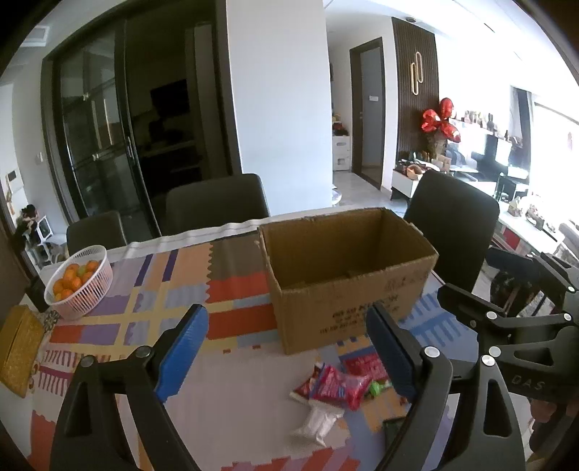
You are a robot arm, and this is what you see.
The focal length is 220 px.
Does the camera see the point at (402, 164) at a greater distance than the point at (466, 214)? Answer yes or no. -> yes
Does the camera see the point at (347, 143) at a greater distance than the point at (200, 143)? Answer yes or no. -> yes
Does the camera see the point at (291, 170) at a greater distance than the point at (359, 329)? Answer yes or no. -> yes
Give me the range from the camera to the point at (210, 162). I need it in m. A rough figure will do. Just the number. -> 1.4
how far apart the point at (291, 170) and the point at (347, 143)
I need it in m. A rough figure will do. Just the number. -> 2.4
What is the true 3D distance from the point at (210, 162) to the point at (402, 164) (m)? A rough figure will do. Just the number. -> 2.0
